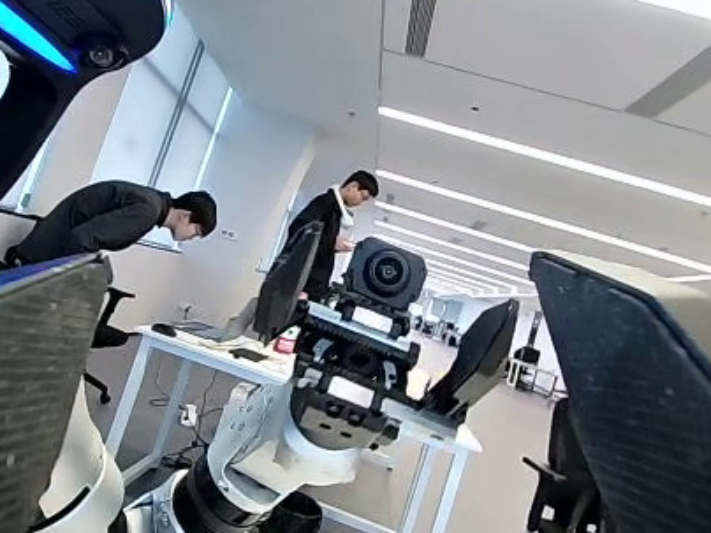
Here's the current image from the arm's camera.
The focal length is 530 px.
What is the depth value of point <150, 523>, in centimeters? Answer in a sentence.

That's 39.9 centimetres.

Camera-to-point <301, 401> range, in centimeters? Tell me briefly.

Maybe 29.6 centimetres.

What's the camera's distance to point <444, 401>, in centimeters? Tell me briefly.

Somewhere near 29.9 centimetres.

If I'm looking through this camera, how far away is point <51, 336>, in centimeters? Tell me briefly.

Approximately 7.3 centimetres.

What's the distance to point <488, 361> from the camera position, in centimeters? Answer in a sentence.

Point <488, 361> sits about 28.2 centimetres away.

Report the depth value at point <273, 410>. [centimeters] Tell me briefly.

Close to 33.7 centimetres.

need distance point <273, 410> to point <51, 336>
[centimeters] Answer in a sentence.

The distance is about 27.6 centimetres.

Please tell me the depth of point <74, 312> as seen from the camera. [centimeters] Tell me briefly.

Estimated at 8.0 centimetres.

